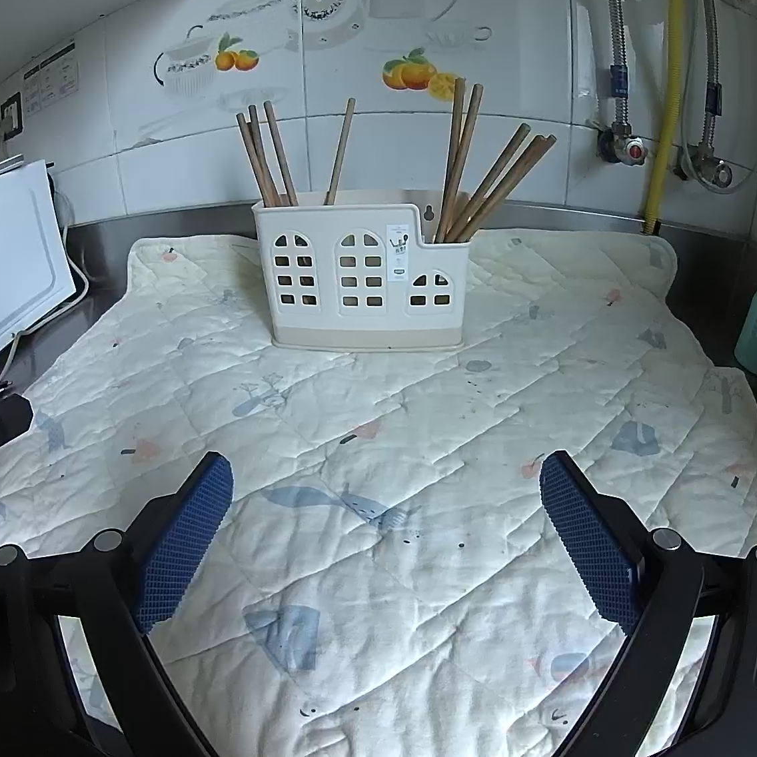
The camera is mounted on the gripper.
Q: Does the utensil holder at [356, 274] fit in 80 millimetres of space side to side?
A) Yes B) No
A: B
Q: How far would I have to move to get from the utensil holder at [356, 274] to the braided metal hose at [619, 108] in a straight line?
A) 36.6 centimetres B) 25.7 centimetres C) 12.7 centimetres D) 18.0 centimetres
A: A
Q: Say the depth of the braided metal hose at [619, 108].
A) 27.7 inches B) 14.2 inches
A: B
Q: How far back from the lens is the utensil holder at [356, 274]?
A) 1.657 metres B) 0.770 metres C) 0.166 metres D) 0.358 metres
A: D
